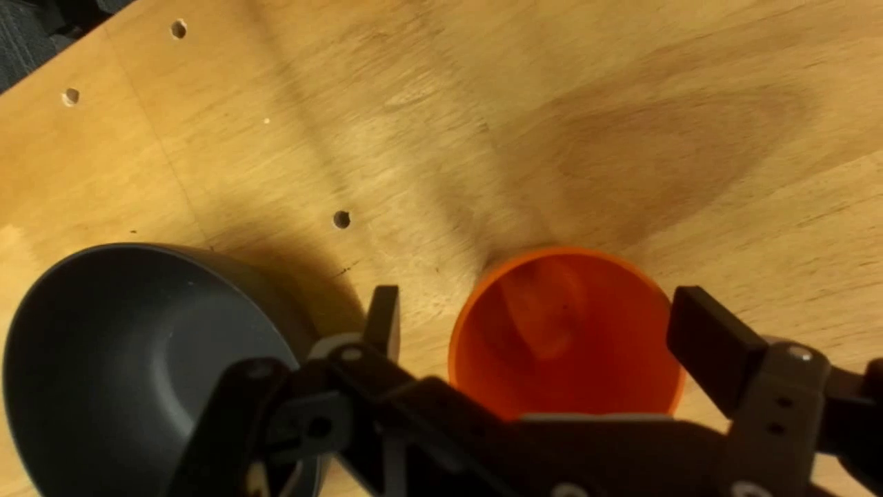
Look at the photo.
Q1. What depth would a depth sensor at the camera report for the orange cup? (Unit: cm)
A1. 25

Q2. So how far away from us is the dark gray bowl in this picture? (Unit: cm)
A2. 29

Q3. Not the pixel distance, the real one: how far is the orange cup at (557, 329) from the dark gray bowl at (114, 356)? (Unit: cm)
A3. 25

